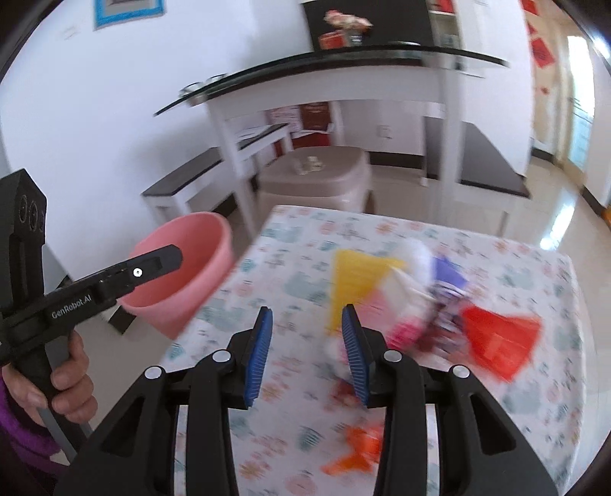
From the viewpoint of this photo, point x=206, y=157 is 1026 mm away.
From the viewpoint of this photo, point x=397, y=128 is 1395 mm away.
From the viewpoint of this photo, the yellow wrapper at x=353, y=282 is 194 mm away.
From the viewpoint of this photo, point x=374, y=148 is 1563 mm away.
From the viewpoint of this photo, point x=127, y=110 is 678 mm away.
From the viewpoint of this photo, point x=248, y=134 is 1241 mm away.
